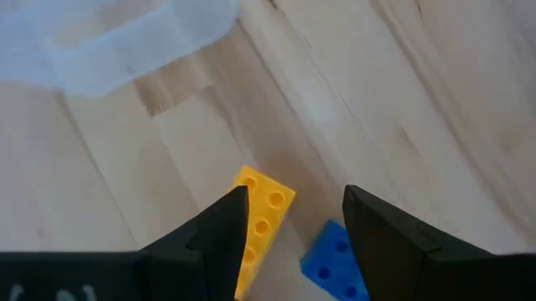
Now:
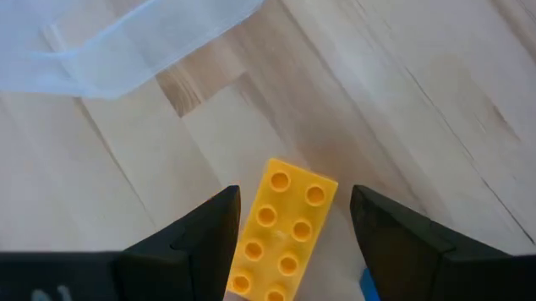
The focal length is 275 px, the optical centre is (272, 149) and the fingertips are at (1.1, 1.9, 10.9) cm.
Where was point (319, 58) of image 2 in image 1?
[274, 81]
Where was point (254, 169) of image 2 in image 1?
[217, 173]
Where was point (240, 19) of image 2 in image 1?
[212, 41]
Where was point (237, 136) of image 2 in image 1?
[201, 140]
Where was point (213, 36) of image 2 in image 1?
[187, 53]
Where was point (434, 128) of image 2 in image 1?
[359, 143]
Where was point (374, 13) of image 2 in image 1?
[317, 47]
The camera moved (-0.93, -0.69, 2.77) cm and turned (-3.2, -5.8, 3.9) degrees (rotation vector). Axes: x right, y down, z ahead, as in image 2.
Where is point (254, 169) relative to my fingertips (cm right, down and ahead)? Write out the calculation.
In image 1: (217, 173)
Lens distortion: small
With the camera's turn undone = (217, 173) rotated by (3.2, 5.8, -3.9) degrees = (247, 160)
Shift in y = 160 − 169 = -9 px, too small to triangulate
Depth by eye ≈ 14.1 cm
Right of the camera = (x − centre x) × depth ÷ focal length = (254 − 272) × 14.1 ÷ 275 = -0.9 cm
Down from the camera = (y − centre y) × depth ÷ focal length = (169 − 149) × 14.1 ÷ 275 = 1.0 cm
Offset = (right, down, depth) − fingertips = (-0.9, 1.0, 14.1) − (1.1, 1.9, 10.9) = (-2.0, -0.9, 3.2) cm
Between the fingers? no
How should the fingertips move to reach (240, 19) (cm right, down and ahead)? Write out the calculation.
In image 1: (212, 41)
Lens distortion: small
With the camera's turn undone = (212, 41) rotated by (3.2, 5.8, -3.9) degrees = (232, 28)
Shift in y = 28 − 19 = 9 px, too small to triangulate
Depth by eye ≈ 14.2 cm
Right of the camera = (x − centre x) × depth ÷ focal length = (240 − 272) × 14.2 ÷ 275 = -1.7 cm
Down from the camera = (y − centre y) × depth ÷ focal length = (19 − 149) × 14.2 ÷ 275 = -6.7 cm
Offset = (right, down, depth) − fingertips = (-1.7, -6.7, 14.2) − (1.1, 1.9, 10.9) = (-2.8, -8.6, 3.3) cm
Between the fingers? no
